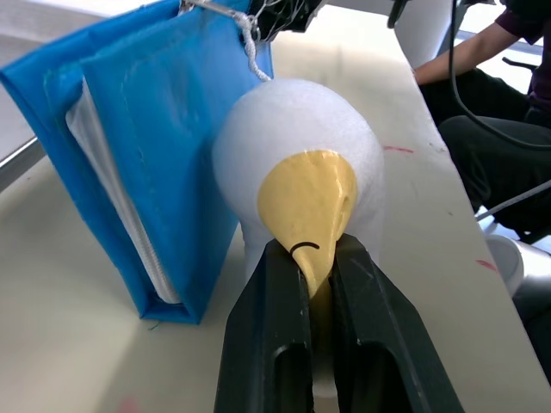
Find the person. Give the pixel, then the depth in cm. [491, 52], 86.2 cm
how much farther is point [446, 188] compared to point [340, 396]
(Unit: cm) around 12.9 cm
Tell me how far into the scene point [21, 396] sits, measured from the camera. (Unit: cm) around 9.0 cm
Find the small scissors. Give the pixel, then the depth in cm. I can't tell, because I don't see any small scissors.
